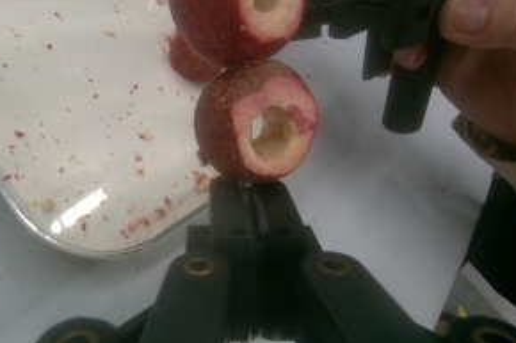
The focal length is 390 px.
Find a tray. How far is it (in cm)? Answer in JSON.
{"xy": [40, 61], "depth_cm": 16.2}
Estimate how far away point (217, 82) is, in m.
0.097
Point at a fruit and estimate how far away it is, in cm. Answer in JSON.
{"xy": [255, 118], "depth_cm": 9.7}
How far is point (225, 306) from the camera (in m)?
0.061
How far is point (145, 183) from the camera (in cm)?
15.7
